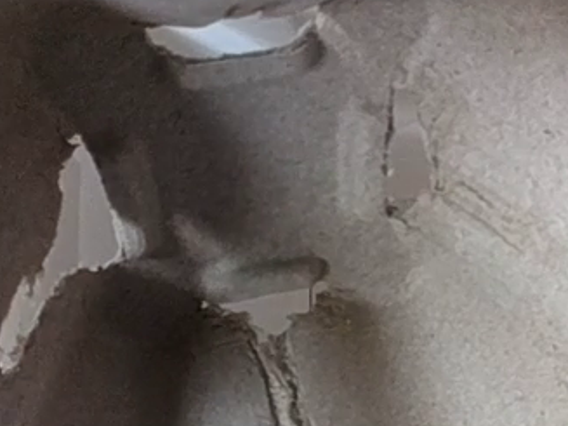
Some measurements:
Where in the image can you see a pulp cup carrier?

504,273

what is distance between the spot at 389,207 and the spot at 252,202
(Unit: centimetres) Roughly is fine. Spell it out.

Two centimetres

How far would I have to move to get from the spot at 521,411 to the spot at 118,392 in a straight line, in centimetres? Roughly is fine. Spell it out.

Six centimetres

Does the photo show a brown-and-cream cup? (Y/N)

N

